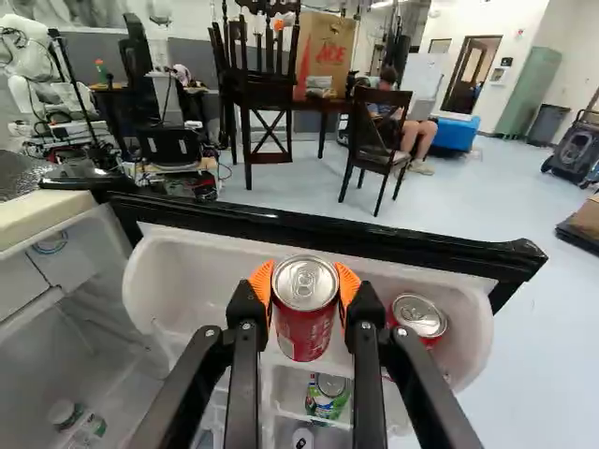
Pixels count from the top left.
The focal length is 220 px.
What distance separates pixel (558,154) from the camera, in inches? 126.1
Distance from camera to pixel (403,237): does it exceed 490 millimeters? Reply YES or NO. NO
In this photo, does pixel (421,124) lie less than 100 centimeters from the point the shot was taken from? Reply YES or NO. NO
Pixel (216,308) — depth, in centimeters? 32.7
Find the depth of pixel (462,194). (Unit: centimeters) 242.2
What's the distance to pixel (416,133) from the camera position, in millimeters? 2499
